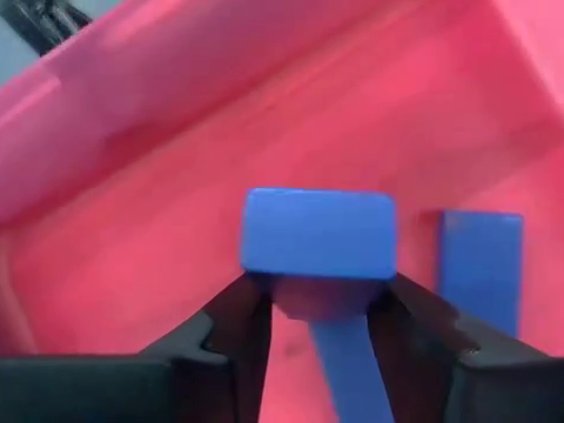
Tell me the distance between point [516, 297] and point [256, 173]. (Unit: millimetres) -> 100 mm
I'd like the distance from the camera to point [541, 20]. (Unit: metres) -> 0.127 m
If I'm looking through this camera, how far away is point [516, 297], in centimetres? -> 12.3 cm
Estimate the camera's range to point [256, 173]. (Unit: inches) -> 5.9 in
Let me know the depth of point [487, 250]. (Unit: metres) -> 0.125 m
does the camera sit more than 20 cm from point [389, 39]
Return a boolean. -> false
